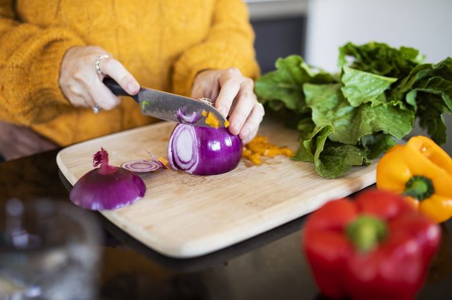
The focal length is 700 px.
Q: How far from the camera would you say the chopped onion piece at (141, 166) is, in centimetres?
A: ~88.9 centimetres
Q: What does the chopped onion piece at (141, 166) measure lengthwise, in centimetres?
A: ~5.1 centimetres
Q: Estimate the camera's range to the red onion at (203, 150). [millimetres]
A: ~865 millimetres
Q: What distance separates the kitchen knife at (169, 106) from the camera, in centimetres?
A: ~89.0 centimetres
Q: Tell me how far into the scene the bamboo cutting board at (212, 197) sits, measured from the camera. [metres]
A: ~0.819 metres
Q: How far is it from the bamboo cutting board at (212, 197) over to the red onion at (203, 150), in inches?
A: ~2.9 inches
